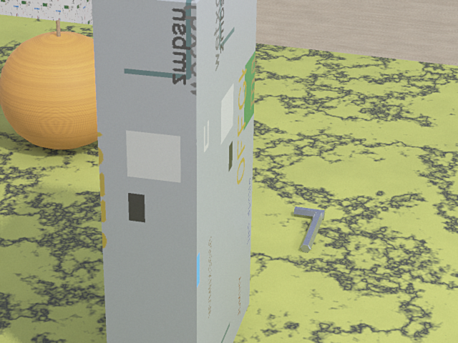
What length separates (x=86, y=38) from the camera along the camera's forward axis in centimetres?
67.4

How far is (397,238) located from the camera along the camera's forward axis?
58.9 centimetres

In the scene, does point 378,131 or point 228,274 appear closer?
point 228,274

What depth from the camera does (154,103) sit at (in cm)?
38.1

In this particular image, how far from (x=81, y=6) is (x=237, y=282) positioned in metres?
2.383

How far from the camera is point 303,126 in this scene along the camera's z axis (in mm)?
729

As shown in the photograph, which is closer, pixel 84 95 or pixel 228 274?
pixel 228 274

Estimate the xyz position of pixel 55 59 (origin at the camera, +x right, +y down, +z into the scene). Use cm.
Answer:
(-10.5, -6.8, 64.9)

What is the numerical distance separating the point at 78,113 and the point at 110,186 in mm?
259

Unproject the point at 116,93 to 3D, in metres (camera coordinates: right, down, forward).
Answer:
(-0.040, -0.028, 0.383)

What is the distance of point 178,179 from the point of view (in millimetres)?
392

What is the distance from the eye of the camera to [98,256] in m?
0.568

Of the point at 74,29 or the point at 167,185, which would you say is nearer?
the point at 167,185

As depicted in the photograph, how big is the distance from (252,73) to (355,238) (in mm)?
155

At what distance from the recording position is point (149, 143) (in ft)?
1.274

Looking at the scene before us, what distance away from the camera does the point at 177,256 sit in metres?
0.406

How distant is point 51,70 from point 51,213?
9.2 cm
